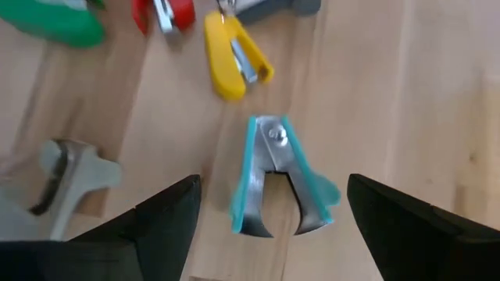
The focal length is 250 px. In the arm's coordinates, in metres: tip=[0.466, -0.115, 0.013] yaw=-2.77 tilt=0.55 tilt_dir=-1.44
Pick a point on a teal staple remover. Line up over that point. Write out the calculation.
Teal staple remover: at (273, 154)
Where the gripper would land: (271, 184)
Error right in the image ≈ -0.002 m
Error up in the image ≈ 0.012 m
Image right, in the arm's axes = (cos(yaw), sin(yaw)) = (cos(-2.77), sin(-2.77)) = (-0.932, -0.363)
Image up, in the arm's axes = (-sin(yaw), cos(yaw)) = (0.363, -0.932)
Move = error right × image right + error up × image up = -0.002 × (-0.932, -0.363) + 0.012 × (0.363, -0.932) = (0.006, -0.010) m
Target = tip + move = (0.466, -0.115) + (0.006, -0.010) = (0.472, -0.125) m
Distance to move = √(0.006² + (-0.010)²) = 0.012 m
Lined up before the move (within 0.02 m)? 0.012 < 0.02, so yes
